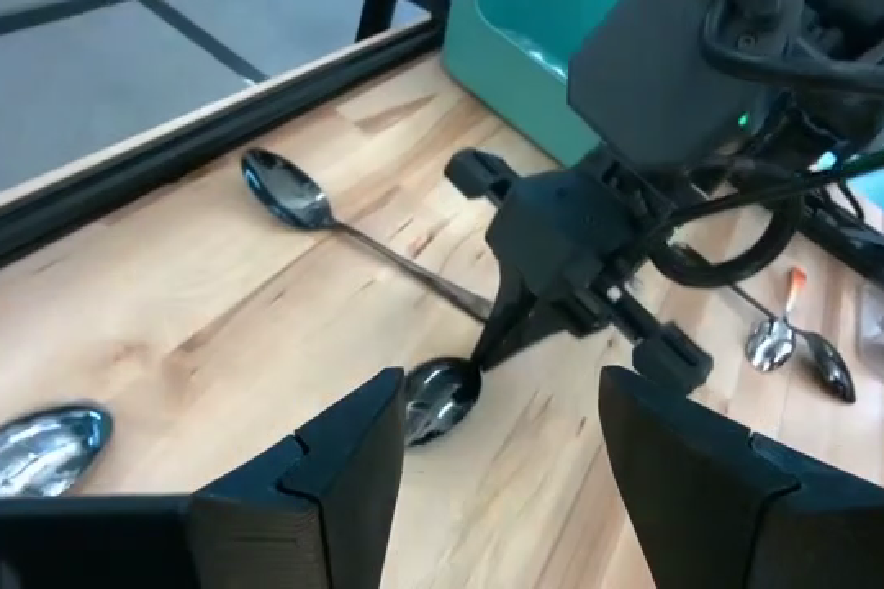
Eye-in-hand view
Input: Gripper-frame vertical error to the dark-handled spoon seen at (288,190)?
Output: 0.4 centimetres up
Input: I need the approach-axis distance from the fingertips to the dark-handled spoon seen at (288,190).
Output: ~25.5 centimetres
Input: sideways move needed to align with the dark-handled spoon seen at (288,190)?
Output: 12.0 centimetres to the left
